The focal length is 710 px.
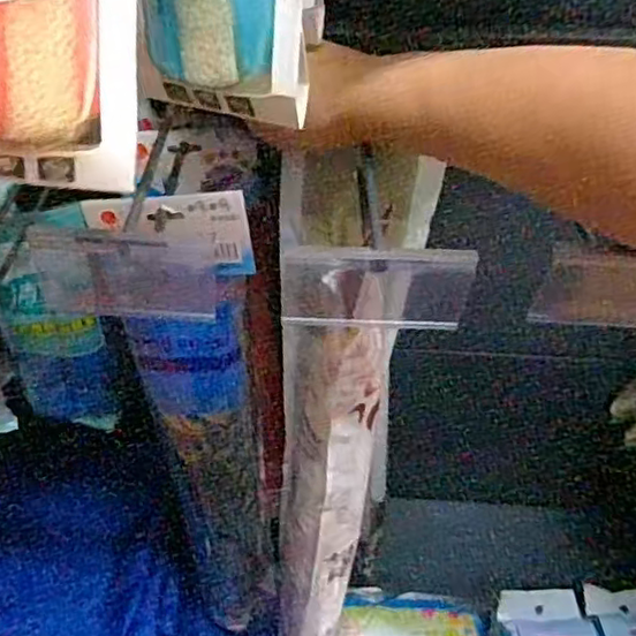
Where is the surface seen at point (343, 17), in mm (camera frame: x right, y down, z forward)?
(19, -264, 650)

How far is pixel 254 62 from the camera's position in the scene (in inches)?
11.35

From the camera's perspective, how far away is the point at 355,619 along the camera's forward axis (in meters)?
0.748

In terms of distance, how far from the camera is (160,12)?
0.273 metres

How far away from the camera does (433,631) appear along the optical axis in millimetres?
751

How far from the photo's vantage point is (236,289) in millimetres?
439

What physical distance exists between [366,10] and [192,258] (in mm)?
344

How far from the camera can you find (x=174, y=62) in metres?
0.279

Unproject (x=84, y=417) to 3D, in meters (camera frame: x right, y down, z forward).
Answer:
(-0.219, 0.094, 0.635)

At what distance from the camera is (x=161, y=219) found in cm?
40.0

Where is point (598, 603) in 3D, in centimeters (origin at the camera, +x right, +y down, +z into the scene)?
(29.6, 30.7, 76.9)

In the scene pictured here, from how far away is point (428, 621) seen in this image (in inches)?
29.95

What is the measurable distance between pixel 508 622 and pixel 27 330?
0.545 metres

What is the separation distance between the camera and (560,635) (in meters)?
0.703

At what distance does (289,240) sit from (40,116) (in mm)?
265
